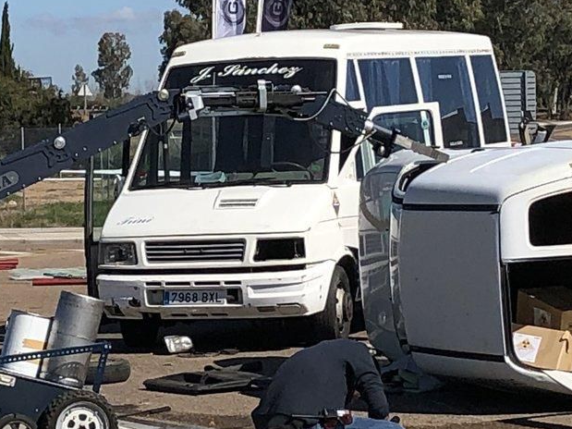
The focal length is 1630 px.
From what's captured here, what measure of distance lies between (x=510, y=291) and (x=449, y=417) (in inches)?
43.8

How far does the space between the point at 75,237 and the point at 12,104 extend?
43094 millimetres

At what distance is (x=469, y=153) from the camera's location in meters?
13.8

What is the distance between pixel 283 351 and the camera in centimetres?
1614

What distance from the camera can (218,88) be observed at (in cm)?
1245

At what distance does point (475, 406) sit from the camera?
13013 mm

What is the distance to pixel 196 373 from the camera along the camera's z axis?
1452 centimetres

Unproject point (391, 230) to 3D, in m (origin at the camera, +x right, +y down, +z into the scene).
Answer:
(0.85, 0.13, 13.28)

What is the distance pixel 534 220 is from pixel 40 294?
1056cm

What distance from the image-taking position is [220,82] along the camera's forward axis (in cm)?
1688

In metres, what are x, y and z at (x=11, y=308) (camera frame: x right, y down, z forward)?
(-3.55, 1.21, 21.01)

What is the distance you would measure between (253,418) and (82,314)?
216cm

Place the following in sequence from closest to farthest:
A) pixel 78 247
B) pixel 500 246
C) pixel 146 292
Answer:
1. pixel 500 246
2. pixel 146 292
3. pixel 78 247

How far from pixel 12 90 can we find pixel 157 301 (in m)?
62.6

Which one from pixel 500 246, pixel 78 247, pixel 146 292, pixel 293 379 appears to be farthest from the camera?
pixel 78 247

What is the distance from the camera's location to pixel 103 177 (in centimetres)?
2105

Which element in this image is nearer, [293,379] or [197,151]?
[293,379]

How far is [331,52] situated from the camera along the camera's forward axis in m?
17.0

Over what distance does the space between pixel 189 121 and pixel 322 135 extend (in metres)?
1.35

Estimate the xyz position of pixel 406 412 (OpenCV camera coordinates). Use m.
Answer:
(0.94, 1.55, 12.78)

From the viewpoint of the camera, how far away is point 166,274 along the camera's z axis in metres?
15.5

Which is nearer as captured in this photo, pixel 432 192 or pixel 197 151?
pixel 432 192
